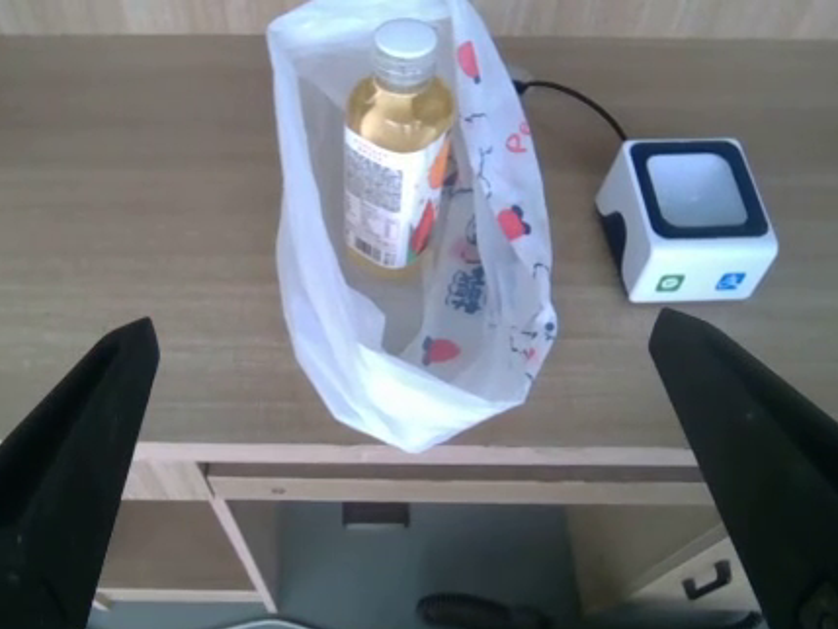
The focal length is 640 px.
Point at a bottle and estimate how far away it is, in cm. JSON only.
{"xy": [401, 106], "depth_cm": 38.1}
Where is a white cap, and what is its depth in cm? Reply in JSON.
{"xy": [405, 40], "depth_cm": 36.2}
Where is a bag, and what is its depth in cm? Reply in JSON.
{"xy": [473, 329], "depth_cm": 46.5}
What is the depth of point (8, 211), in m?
0.54
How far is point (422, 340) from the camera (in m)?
0.47
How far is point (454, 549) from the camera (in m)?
1.10
